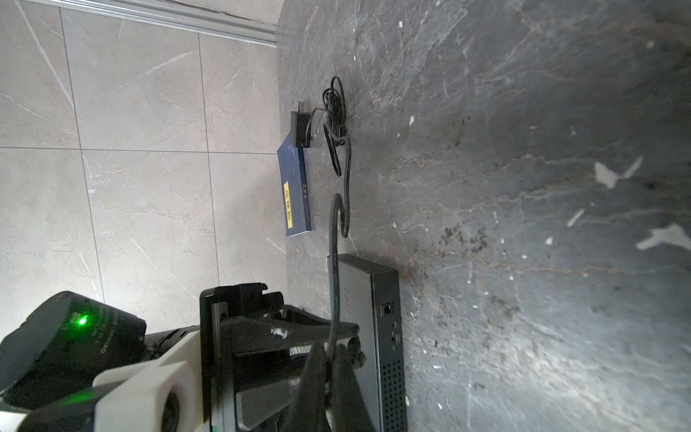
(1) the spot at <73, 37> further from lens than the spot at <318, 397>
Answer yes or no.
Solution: yes
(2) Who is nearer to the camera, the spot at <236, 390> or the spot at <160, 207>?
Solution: spot at <236, 390>
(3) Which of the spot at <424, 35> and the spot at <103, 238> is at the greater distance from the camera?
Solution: spot at <103, 238>
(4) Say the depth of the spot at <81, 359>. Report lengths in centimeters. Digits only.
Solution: 14.2
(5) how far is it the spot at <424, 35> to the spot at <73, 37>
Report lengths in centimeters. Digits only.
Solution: 74.9
